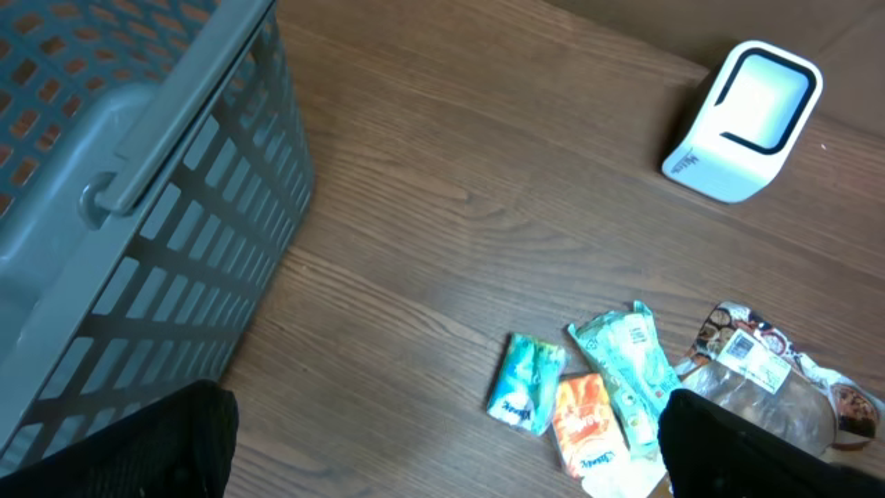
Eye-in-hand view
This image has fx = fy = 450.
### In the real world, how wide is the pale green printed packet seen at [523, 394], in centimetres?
4.9 cm.

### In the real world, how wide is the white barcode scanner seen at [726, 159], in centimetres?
8.9 cm.

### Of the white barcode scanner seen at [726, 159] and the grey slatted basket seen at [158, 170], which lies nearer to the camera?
The grey slatted basket.

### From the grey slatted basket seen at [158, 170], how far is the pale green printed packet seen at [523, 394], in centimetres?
31.8 cm.

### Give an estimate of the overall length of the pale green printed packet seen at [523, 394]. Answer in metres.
0.075 m.

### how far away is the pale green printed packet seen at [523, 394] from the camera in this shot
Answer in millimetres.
383 mm.

